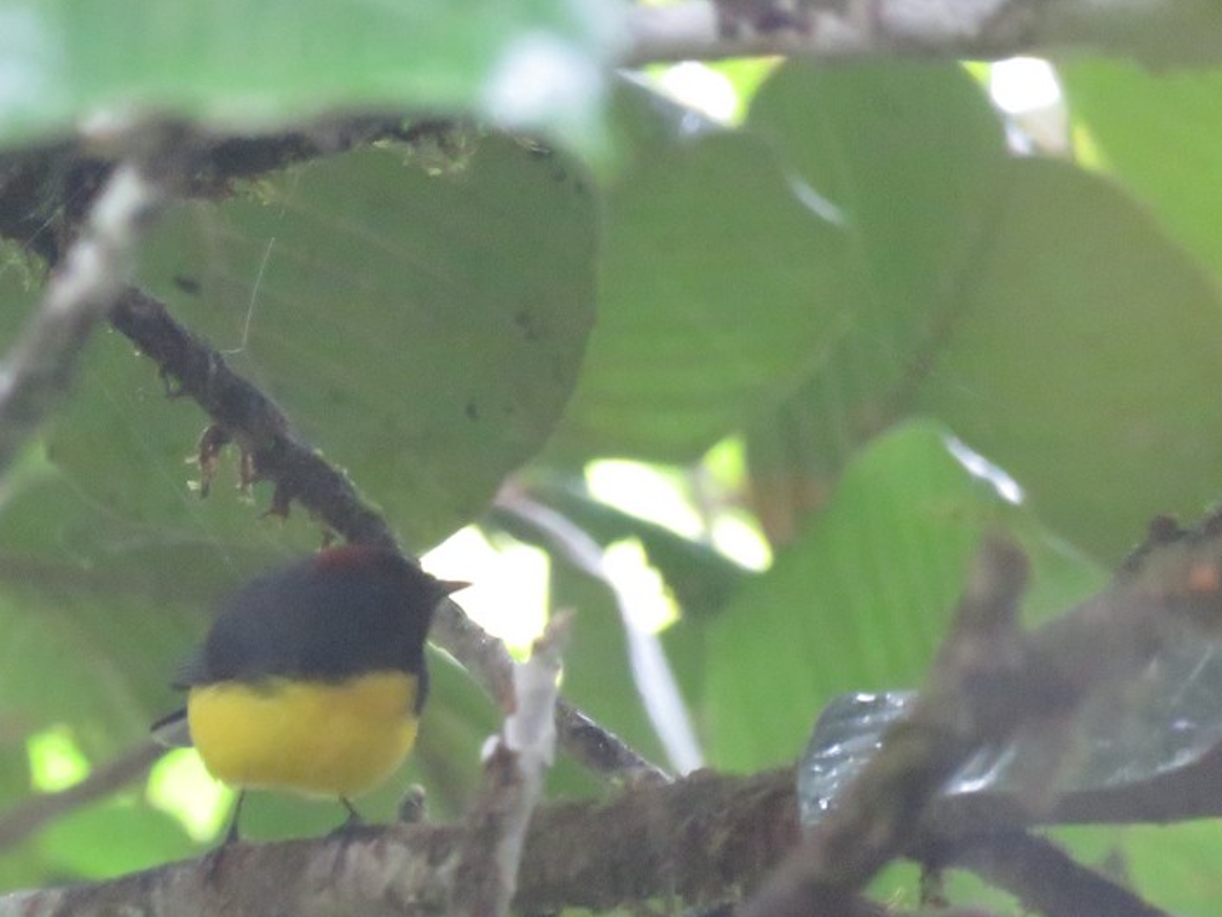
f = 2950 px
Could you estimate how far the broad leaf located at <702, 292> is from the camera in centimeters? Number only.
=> 66.5
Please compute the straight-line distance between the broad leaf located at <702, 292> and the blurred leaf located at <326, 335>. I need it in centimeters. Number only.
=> 11.1
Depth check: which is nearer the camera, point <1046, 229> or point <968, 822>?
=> point <968, 822>
